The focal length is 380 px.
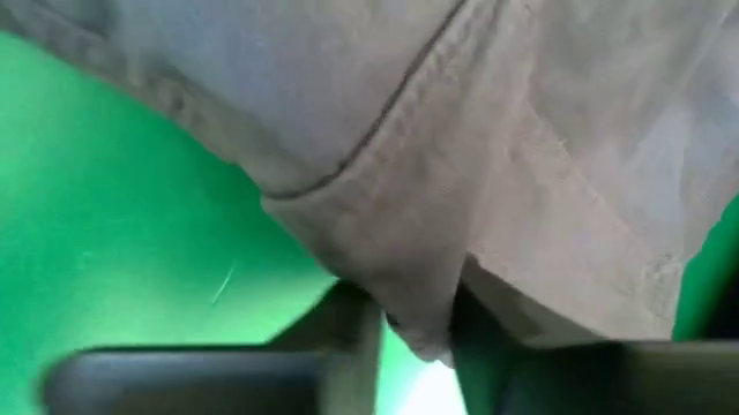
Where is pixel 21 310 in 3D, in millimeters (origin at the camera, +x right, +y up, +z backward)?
(-76, -23, -82)

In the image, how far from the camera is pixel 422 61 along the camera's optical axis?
0.088 meters

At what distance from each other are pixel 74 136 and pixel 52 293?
0.036 m

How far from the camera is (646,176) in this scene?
16.6 cm

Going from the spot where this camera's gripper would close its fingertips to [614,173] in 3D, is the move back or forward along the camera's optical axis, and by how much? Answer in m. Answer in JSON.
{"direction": "forward", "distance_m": 0.045}

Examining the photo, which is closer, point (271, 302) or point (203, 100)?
point (203, 100)

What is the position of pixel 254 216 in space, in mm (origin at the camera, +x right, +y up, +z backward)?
(-30, -2, -101)

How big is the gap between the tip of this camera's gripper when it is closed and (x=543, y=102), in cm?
7.4

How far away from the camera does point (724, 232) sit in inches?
10.04

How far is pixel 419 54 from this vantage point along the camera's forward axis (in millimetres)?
88

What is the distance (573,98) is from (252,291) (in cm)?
12.4

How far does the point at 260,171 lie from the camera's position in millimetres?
87

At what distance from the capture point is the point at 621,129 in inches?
5.91

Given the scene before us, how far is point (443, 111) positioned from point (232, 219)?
0.061 meters

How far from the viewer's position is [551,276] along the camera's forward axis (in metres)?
0.145

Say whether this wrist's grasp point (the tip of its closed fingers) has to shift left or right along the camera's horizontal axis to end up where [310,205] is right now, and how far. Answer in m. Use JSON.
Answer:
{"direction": "left", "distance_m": 0.023}

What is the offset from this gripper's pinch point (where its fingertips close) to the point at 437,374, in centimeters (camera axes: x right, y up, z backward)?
(1.9, -5.1, -4.8)

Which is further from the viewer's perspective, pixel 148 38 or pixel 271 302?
pixel 271 302

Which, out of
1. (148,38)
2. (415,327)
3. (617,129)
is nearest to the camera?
(148,38)

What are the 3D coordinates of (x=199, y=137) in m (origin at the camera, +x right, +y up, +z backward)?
(-0.038, 0.016, -0.085)

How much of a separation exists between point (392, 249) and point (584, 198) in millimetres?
99

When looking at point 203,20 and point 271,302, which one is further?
point 271,302

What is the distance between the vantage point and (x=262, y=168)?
0.087 m

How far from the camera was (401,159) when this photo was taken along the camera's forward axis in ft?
0.291

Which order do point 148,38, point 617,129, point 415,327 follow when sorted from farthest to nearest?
point 617,129
point 415,327
point 148,38

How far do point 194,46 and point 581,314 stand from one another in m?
0.173

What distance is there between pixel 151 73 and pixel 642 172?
0.189 meters
